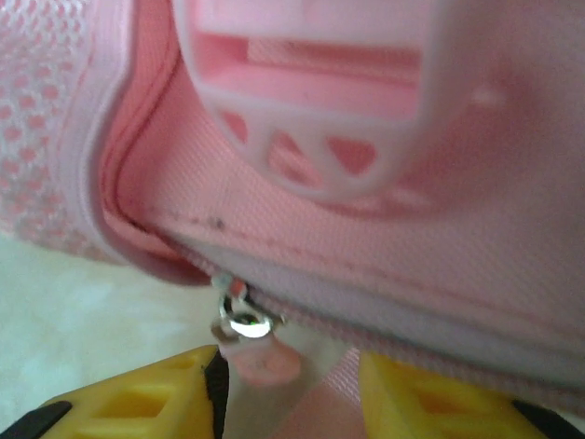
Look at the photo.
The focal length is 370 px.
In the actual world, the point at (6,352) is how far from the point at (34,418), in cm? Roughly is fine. The distance is about 7 centimetres.
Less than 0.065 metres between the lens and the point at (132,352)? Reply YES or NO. NO
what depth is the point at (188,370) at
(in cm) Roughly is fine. Looks like 8 centimetres.
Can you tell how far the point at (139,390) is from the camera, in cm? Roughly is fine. That's 7 centimetres.
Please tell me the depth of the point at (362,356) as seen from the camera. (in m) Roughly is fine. That's 0.09 metres.
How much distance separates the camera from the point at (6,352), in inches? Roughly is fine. Maybe 4 inches.
